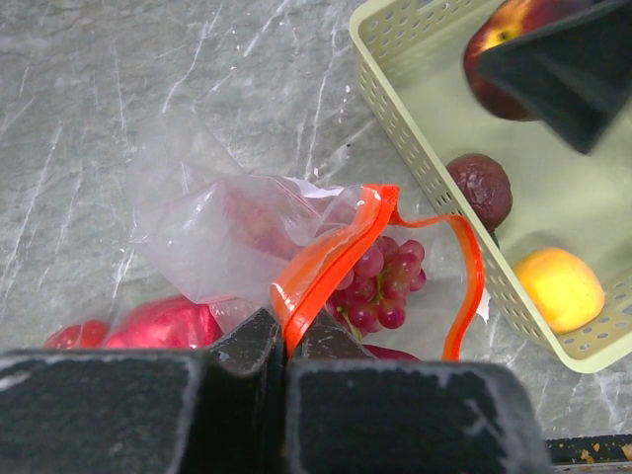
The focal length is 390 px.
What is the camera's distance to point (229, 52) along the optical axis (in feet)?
1.18

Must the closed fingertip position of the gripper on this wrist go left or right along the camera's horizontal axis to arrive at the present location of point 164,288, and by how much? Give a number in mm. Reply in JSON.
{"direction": "left", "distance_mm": 136}

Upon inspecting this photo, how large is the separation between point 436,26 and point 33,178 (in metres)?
0.39

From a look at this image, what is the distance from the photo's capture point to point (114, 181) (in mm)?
353

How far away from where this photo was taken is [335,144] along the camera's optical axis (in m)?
0.35

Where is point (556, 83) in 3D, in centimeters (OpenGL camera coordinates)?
(11.9, 7.7, -18.8)

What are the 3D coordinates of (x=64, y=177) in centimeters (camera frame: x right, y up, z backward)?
(-23.2, 5.8, -35.5)

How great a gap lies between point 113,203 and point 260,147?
14.4 cm

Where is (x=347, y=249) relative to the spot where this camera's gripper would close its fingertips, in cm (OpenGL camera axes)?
(0.9, 1.6, 3.0)

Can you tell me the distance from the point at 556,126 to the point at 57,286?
0.40 meters

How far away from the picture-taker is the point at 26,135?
1.179 feet

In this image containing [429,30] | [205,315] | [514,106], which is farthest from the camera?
[429,30]

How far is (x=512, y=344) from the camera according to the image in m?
0.33

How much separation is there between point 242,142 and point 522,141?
25.2cm

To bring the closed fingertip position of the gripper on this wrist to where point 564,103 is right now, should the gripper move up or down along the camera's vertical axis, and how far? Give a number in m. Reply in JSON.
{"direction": "up", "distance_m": 0.086}

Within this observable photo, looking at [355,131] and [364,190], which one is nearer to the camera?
[364,190]

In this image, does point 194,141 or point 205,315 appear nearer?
point 205,315

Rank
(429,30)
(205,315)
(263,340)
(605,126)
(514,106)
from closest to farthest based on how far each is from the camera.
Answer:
1. (263,340)
2. (605,126)
3. (514,106)
4. (205,315)
5. (429,30)

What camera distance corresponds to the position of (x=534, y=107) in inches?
8.01

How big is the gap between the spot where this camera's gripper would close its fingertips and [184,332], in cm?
14.7

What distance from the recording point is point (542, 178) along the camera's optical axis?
0.34m

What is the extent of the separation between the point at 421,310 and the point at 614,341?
135 millimetres

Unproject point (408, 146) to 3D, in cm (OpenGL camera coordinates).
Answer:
(7.2, 7.2, -30.0)

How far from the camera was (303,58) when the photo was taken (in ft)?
1.17

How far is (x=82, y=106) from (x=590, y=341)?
463 millimetres

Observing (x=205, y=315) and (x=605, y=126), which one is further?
(x=205, y=315)

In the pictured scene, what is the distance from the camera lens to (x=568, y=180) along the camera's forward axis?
1.110 feet
